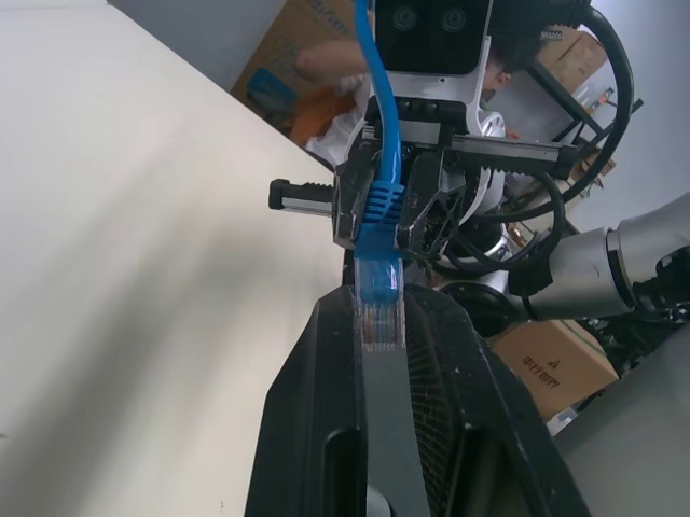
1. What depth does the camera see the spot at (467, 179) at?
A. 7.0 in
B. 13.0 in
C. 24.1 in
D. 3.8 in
A
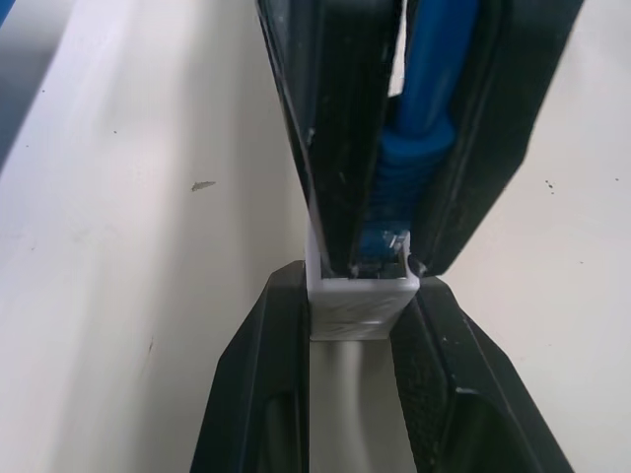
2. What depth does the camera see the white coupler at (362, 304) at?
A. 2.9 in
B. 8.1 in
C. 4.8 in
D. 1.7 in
A
